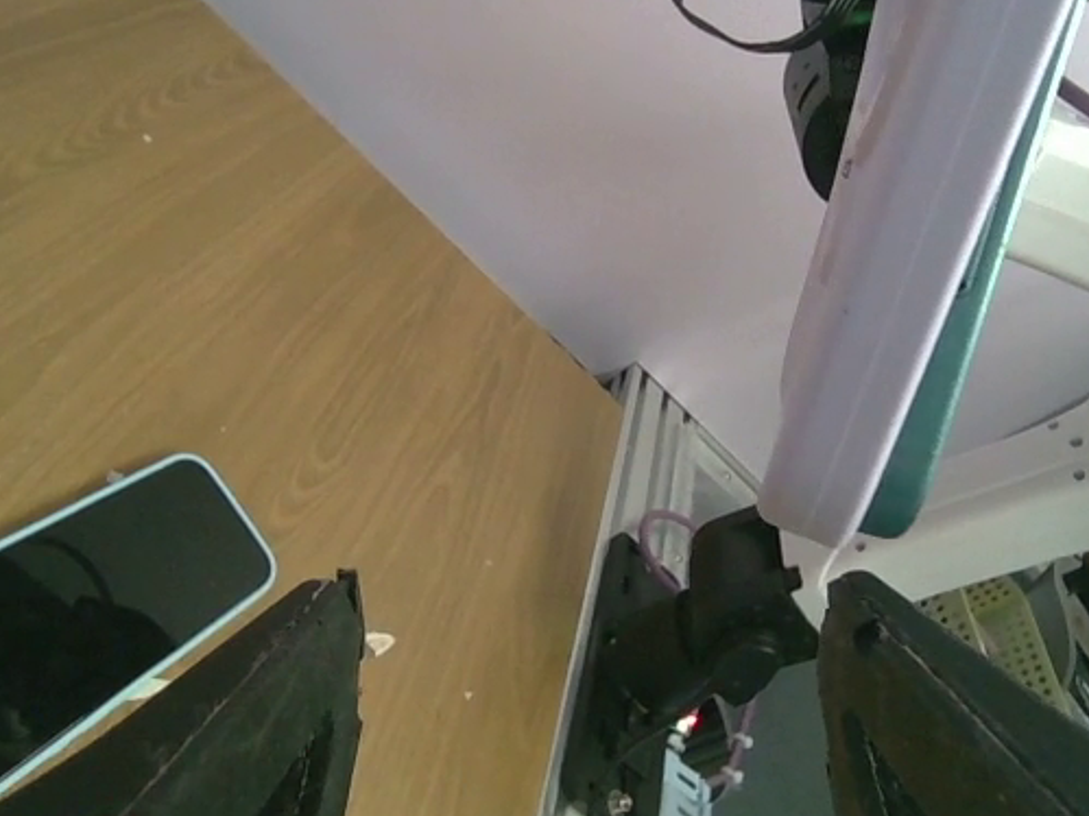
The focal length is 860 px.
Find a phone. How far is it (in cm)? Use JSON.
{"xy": [25, 640], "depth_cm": 30.5}
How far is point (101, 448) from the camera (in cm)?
37.7
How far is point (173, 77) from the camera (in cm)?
54.8
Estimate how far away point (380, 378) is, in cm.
53.6
